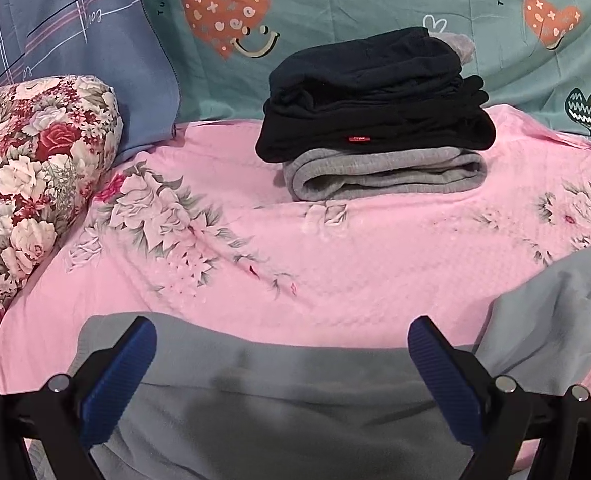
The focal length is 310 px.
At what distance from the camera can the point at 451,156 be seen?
299 mm

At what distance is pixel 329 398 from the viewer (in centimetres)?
17.0

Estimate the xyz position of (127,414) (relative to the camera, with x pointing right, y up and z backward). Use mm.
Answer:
(-114, -122, -166)

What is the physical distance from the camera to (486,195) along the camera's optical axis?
12.58 inches

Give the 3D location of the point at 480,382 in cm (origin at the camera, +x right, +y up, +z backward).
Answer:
(5.3, -4.0, -7.0)

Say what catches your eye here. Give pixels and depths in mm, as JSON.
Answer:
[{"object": "pink floral bedsheet", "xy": [357, 263], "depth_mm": 269}]

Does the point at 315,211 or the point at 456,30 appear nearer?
the point at 315,211

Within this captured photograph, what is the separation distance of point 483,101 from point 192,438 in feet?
1.431

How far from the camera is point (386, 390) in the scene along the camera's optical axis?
0.171 m

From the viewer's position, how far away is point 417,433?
143 mm

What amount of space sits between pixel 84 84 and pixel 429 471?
23.32 inches

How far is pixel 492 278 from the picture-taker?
9.39 inches

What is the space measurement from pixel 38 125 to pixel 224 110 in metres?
0.338

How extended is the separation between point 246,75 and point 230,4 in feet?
0.434

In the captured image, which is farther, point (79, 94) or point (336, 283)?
point (79, 94)

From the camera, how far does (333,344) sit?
0.700 feet

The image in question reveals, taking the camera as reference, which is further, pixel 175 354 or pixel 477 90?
pixel 477 90

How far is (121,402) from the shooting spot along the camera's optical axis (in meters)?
0.074
